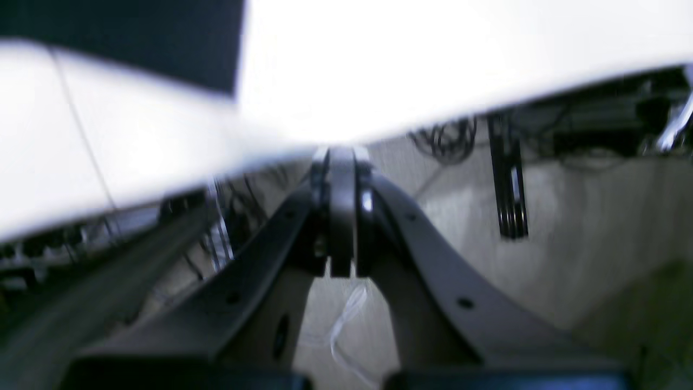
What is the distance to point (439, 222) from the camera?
3.149ft

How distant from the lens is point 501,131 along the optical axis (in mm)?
920

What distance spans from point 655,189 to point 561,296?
0.563 meters

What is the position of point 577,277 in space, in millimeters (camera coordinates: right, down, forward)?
(885, 316, 1133)

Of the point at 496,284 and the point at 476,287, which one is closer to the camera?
the point at 476,287

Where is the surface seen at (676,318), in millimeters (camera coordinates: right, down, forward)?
(1488, 555, 1309)

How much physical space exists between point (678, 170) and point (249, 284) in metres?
1.740

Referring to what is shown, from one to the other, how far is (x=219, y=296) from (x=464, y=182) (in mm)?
986

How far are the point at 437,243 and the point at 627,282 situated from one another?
1.625m

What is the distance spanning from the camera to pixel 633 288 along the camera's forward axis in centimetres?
121.4

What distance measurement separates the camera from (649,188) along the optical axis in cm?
114.1

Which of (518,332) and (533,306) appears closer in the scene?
(518,332)

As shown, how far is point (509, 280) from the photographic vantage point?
106.4cm

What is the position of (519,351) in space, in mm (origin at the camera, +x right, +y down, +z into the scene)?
(27, 25, 46)

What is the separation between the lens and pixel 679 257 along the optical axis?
1246 mm

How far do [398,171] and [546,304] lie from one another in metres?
0.805

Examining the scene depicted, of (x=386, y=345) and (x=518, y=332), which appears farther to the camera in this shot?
(x=386, y=345)

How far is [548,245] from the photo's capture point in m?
1.075

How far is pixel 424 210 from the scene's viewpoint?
0.940 metres

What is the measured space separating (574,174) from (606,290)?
20.75 inches

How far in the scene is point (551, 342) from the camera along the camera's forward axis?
49mm
